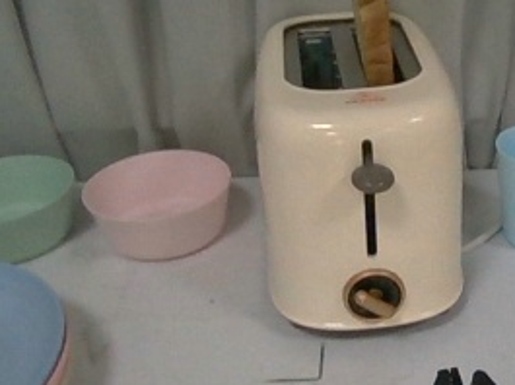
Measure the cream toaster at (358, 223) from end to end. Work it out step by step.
True size ≈ 19.0 cm
Opposite edges: (358, 51), (358, 329)
Apparent size = 329 − 51 = 278 px
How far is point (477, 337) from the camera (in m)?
0.522
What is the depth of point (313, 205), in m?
0.464
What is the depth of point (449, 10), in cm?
60.2
